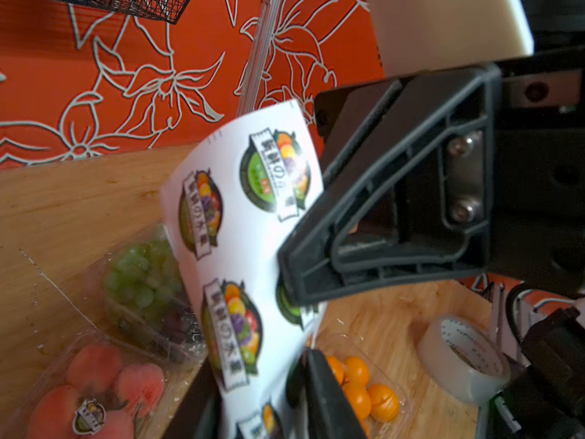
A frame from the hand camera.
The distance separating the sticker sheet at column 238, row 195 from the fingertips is 0.051 m.
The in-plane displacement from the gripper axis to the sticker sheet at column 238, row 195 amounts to 0.006 m left and 0.050 m up.
